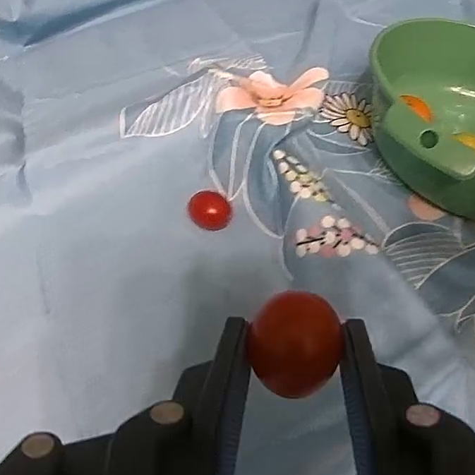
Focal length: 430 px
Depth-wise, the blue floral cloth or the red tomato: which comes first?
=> red tomato
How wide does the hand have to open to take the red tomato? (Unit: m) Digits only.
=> 0.027
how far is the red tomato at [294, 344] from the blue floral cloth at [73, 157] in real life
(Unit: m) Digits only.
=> 0.265
